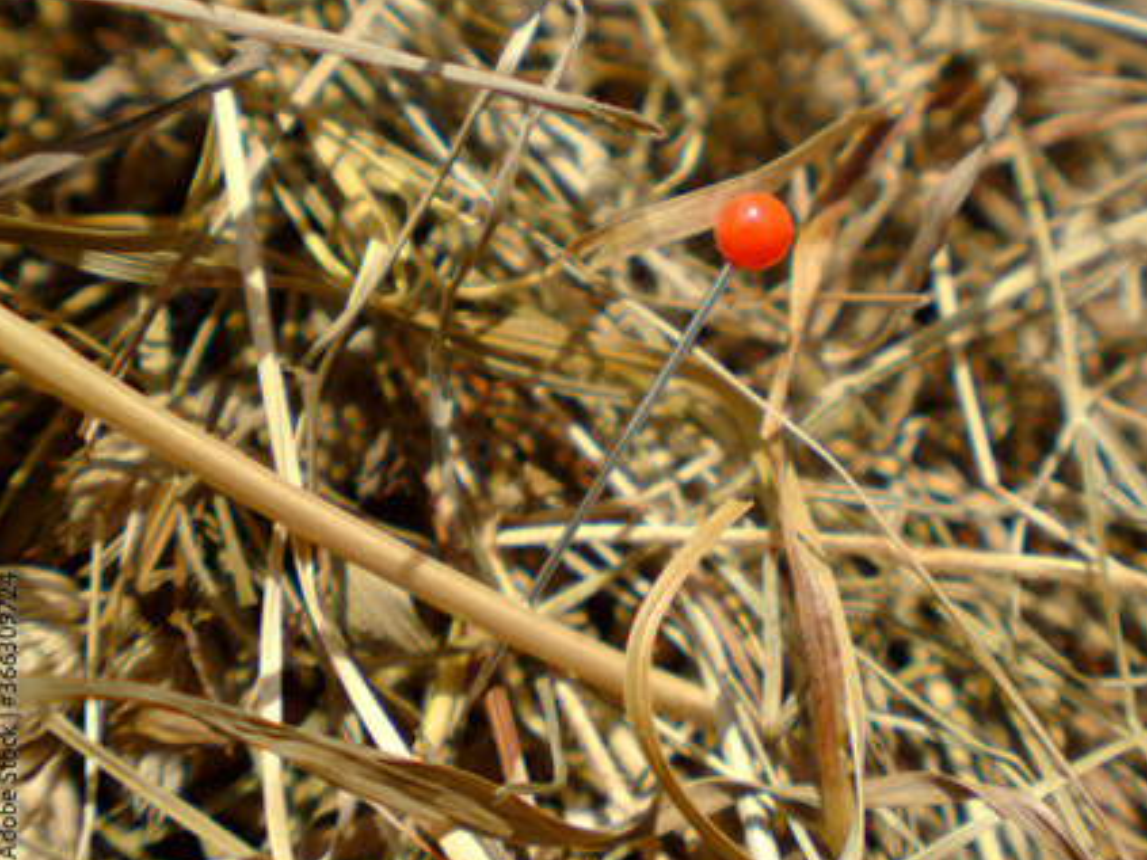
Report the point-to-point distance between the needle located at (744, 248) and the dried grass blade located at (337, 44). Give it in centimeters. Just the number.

2.5

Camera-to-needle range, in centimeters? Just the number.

5.4

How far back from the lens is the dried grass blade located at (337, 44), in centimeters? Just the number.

5.5

